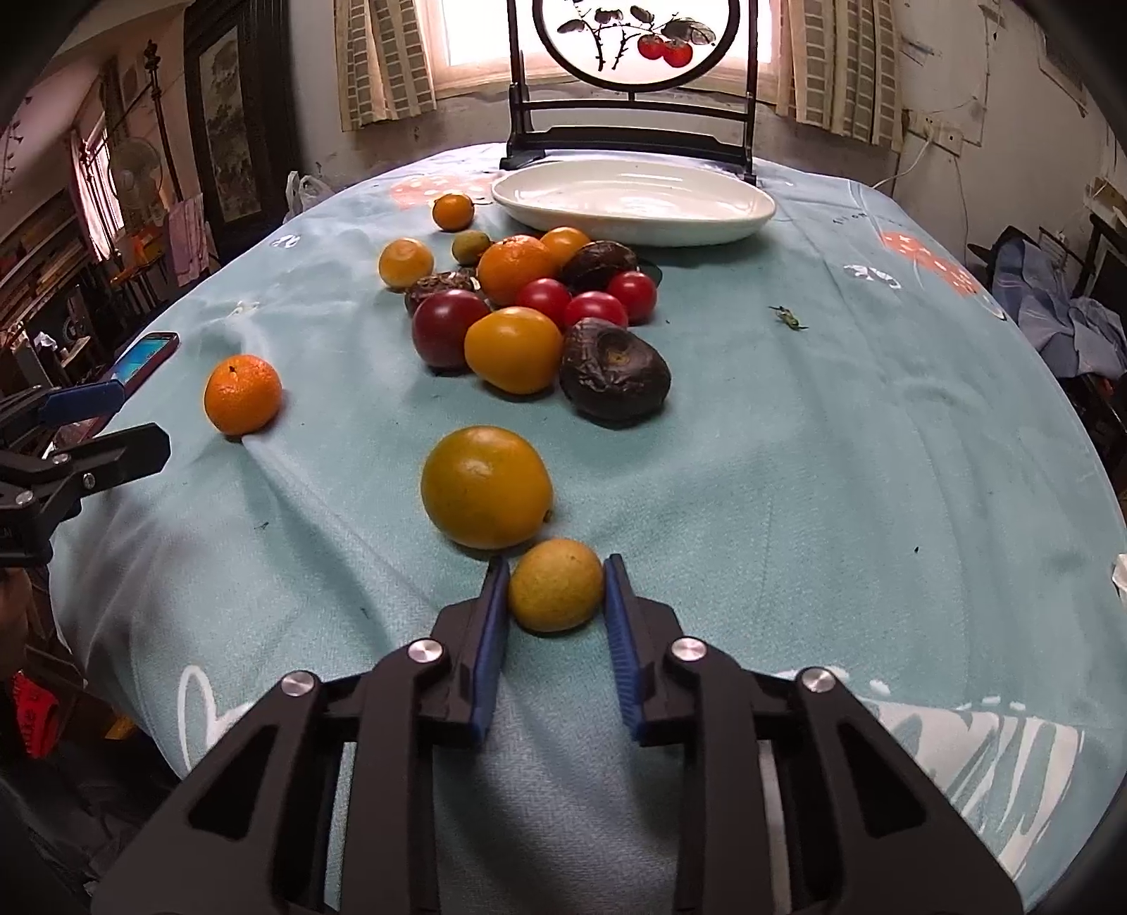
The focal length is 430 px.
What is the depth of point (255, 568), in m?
0.13
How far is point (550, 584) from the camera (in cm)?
10.8
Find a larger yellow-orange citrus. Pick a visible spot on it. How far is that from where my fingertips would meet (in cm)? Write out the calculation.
Where the fingertips would meet: at (561, 578), depth ~ 12.9 cm
Larger yellow-orange citrus: at (487, 486), depth ~ 11.9 cm
Forward = object depth - fingertip depth = 11.9 - 12.9 = -1.0 cm
Right of the fingertips ~ -2.1 cm
Down from the fingertips ~ -2.9 cm
Distance = sqrt(forward**2 + right**2 + down**2) = sqrt((-1.0)**2 + (-2.1)**2 + (-2.9)**2) = 3.7 cm
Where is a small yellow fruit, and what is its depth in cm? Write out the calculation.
Position in the image: (557, 585)
Opposite edges: (556, 538), (556, 634)
Size in the image = 634 - 538 = 96 px
Real size ~ 2.6 cm
Distance from the camera = focal length * real size / size in the image = 430 * 2.6 / 96 = 11.6 cm
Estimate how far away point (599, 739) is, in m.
0.09
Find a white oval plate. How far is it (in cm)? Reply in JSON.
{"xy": [634, 201], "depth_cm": 36.7}
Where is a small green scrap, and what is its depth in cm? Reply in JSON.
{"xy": [789, 320], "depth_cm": 21.9}
